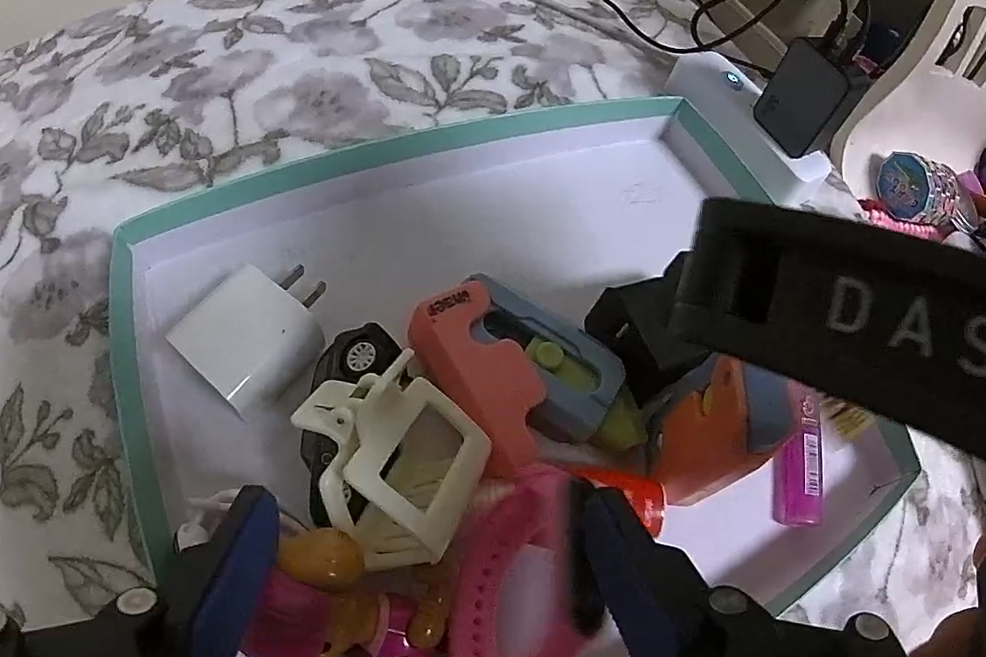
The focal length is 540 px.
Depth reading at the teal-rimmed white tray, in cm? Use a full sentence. The teal-rimmed white tray lies at roughly 18.6 cm from the camera.
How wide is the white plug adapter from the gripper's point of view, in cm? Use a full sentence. In reality, the white plug adapter is 4.2 cm wide.
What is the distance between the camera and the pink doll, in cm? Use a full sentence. The distance from the camera to the pink doll comes out to 11.4 cm.
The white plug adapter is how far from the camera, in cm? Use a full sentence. In this image, the depth of the white plug adapter is roughly 17.5 cm.
